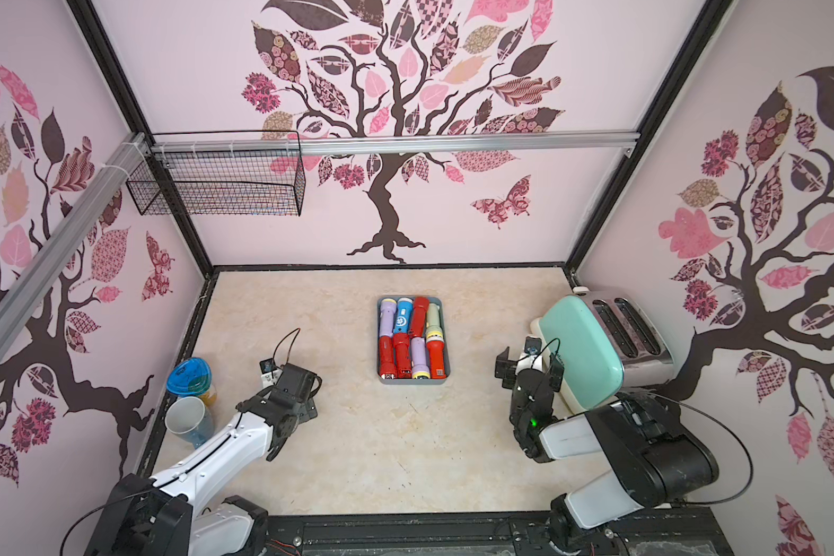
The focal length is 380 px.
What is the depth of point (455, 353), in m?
1.037
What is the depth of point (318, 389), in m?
0.744
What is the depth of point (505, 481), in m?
0.827
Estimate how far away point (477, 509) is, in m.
0.794
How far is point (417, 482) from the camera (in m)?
0.823
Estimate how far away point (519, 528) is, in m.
0.763
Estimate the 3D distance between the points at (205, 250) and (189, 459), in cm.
86.6
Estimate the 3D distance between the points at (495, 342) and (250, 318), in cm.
70.2
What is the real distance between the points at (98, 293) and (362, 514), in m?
0.707
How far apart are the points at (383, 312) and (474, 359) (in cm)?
27.9
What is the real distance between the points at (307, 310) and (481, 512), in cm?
67.1
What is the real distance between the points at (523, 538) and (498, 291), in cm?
66.6
